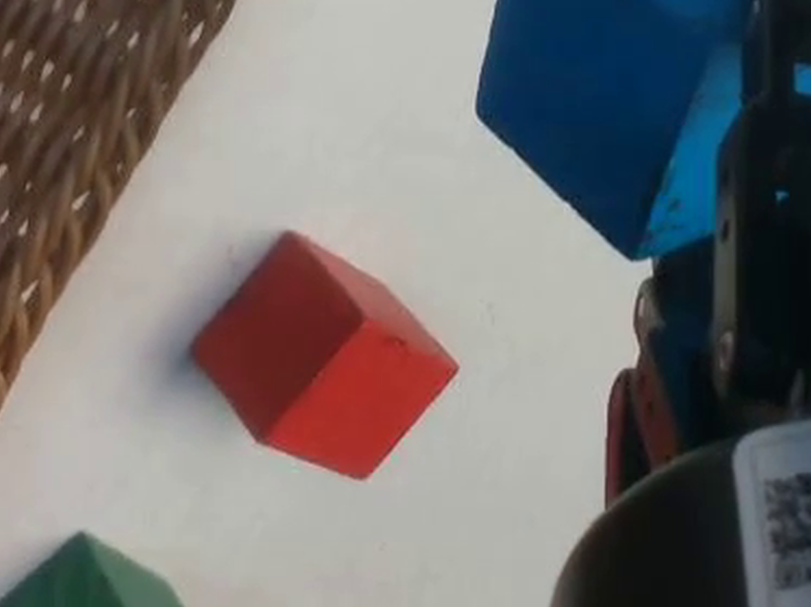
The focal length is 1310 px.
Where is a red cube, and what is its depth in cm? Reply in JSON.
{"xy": [328, 369], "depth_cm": 37.8}
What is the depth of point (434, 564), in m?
0.558
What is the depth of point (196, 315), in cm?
40.3
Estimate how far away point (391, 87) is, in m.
0.400
